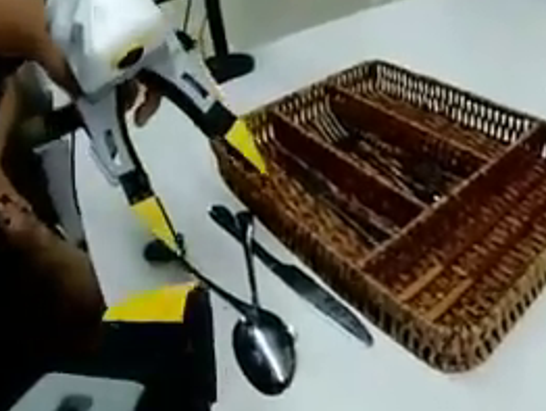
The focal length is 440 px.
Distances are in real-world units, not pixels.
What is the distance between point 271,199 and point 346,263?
100mm

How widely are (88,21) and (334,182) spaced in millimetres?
280

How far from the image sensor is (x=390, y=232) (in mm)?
375

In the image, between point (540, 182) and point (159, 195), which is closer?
point (540, 182)

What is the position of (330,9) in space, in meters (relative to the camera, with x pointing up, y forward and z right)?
(1.621, 3.423, 0.420)

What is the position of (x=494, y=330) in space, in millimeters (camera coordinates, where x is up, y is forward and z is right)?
(-88, 257, 136)

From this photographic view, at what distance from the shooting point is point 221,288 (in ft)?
1.249

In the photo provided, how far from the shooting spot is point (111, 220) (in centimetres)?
49.4

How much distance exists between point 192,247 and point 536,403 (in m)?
0.322

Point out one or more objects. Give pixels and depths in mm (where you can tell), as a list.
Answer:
- tray [432,203]
- spoons [261,345]: 328 mm

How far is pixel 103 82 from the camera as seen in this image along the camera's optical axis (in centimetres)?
27.9

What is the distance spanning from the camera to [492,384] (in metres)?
0.251

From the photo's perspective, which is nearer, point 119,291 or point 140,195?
point 140,195

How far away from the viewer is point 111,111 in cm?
31.2

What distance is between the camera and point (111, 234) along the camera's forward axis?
1.551ft

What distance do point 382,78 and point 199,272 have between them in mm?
345

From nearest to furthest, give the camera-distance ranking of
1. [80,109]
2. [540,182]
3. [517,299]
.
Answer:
[517,299], [80,109], [540,182]

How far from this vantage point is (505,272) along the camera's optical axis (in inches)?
12.15
